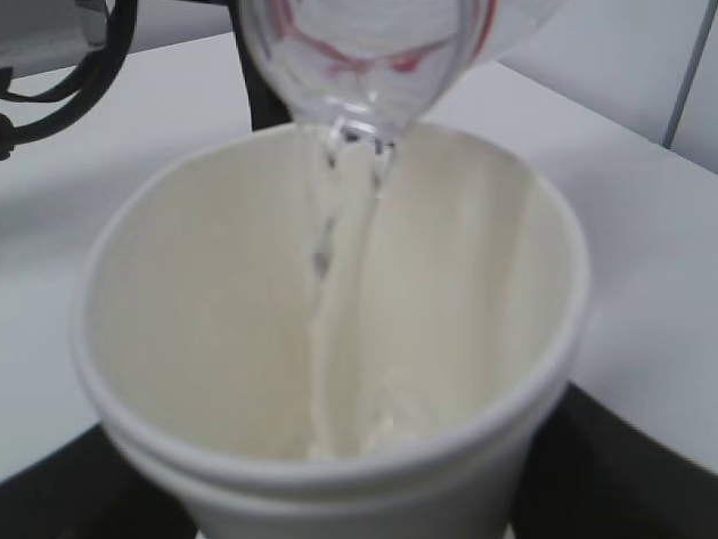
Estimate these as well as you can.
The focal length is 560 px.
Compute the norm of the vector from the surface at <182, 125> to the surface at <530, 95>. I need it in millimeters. 301 millimeters
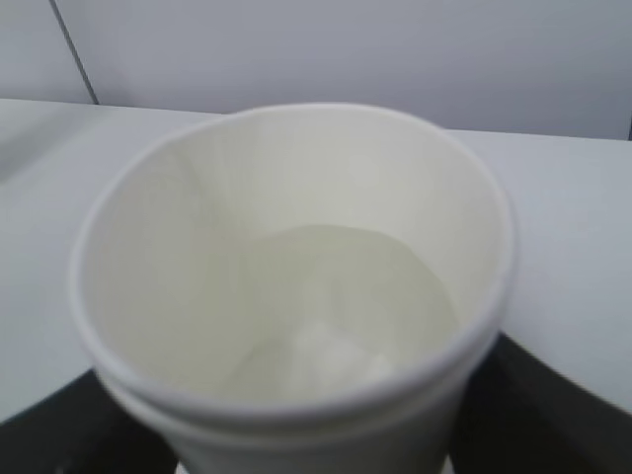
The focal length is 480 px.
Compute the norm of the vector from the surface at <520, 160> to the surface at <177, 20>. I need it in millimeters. 254 millimeters
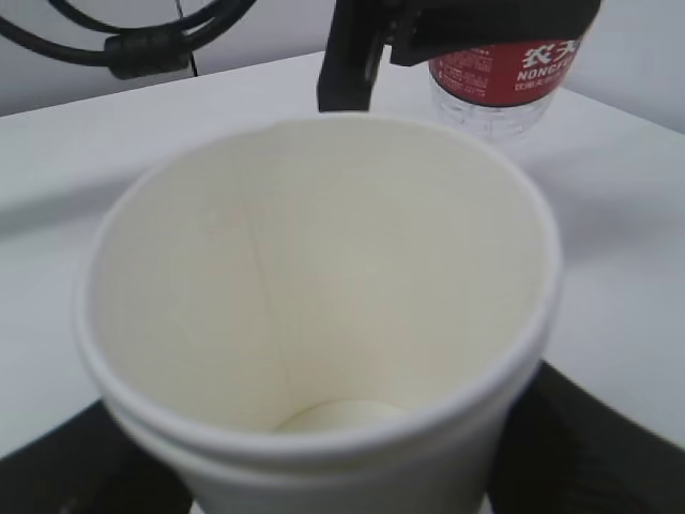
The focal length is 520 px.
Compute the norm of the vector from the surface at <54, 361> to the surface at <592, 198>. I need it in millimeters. 338 millimeters
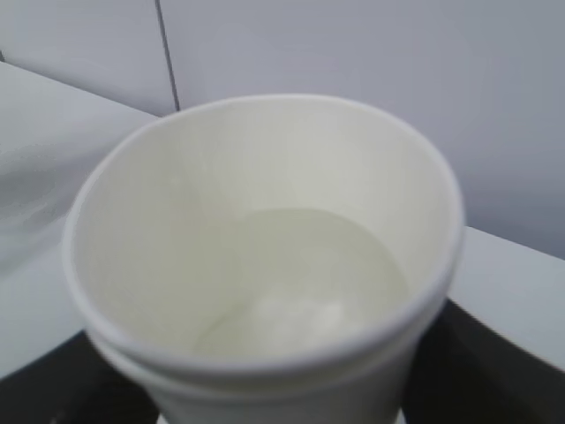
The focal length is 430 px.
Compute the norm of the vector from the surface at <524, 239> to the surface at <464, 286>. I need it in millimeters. 95 millimeters
